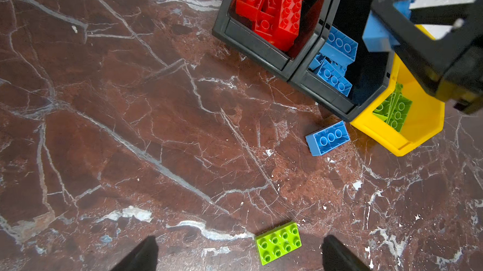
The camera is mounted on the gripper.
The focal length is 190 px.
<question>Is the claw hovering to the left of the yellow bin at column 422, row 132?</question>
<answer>yes</answer>
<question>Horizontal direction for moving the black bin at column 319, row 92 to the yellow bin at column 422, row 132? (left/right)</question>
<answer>right</answer>
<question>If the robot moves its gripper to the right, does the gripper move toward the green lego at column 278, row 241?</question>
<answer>yes</answer>
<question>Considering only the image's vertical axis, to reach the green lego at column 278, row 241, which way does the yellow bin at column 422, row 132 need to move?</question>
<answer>down</answer>
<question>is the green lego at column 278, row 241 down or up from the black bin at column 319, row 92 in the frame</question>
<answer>down</answer>
